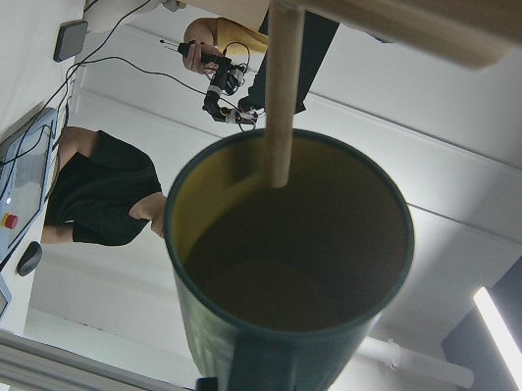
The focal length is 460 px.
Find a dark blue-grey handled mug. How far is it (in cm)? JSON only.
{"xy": [288, 270], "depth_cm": 20.0}
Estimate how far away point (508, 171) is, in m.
2.538
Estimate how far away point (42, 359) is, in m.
0.558
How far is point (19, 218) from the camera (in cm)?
101.5
